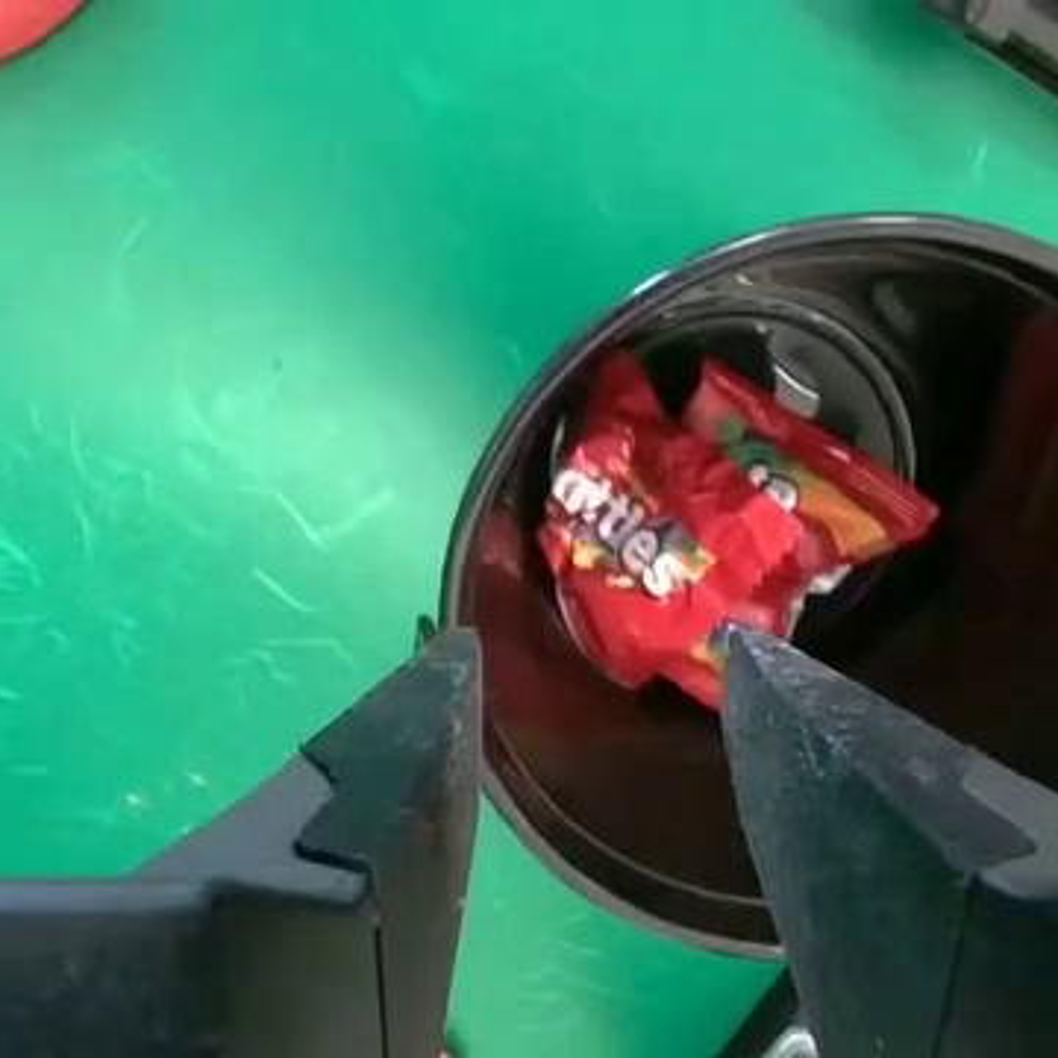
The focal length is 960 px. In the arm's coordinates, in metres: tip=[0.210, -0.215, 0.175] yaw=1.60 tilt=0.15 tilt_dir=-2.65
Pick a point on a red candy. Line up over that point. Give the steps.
Red candy: pixel (703, 530)
Spot straight below the gripper: (619, 474)
Gap right in the picture ~ 0.021 m
Gap up in the picture ~ -0.012 m
Picture right, in the arm's axes = (cos(yaw), sin(yaw)) = (cos(1.60), sin(1.60)) = (-0.029, 1.000)
Picture up, in the arm's axes = (-sin(yaw), cos(yaw)) = (-1.000, -0.029)
Move = gap right * picture right + gap up * picture up = 0.021 * (-0.029, 1.000) + (-0.012) * (-1.000, -0.029) = (0.011, 0.021) m
Goal = tip + move = (0.210, -0.215) + (0.011, 0.021) = (0.221, -0.194) m
Distance to move = sqrt(0.011**2 + 0.021**2) = 0.024 m
Lined up already (within 0.02 m)? 0.024 >= 0.02, so no
